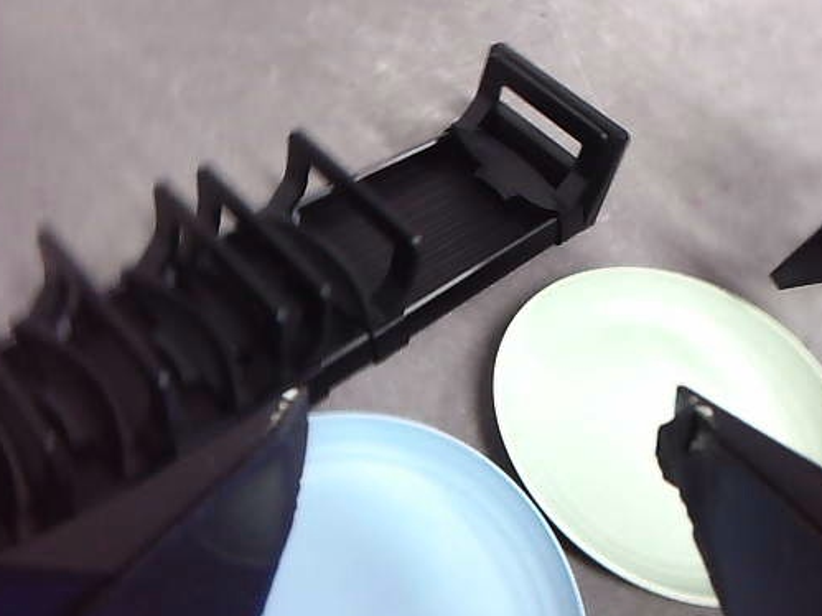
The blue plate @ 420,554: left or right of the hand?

left

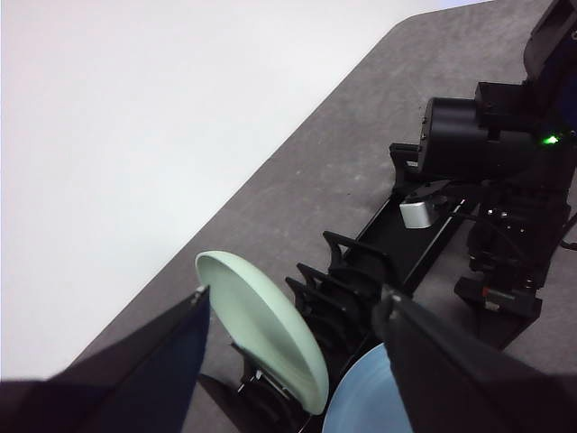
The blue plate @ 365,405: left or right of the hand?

right

